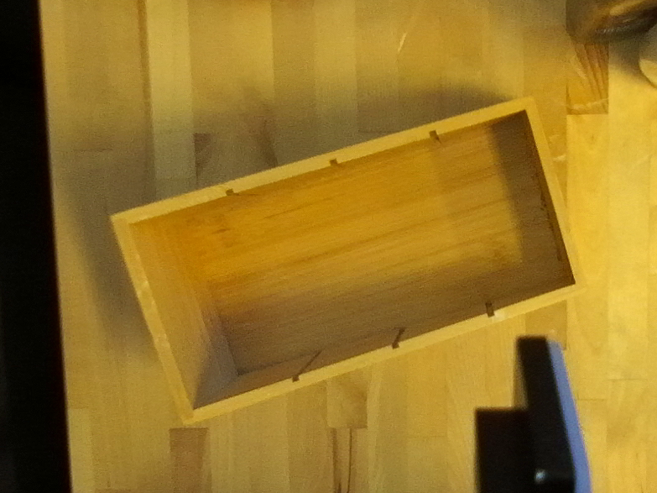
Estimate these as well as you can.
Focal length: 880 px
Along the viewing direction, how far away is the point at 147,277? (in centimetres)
51.8 centimetres
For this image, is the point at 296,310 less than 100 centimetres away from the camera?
yes
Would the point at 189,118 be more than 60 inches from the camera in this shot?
no
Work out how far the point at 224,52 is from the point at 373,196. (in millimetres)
141 millimetres
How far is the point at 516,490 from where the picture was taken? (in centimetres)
11.3 centimetres
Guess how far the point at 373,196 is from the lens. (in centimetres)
60.0 centimetres
